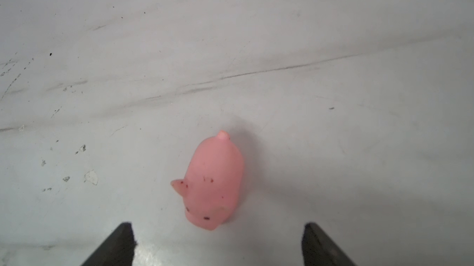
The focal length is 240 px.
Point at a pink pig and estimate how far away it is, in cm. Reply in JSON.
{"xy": [209, 187], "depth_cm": 11.9}
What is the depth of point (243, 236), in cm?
13.2
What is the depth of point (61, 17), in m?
0.243
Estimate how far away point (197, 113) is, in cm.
16.3
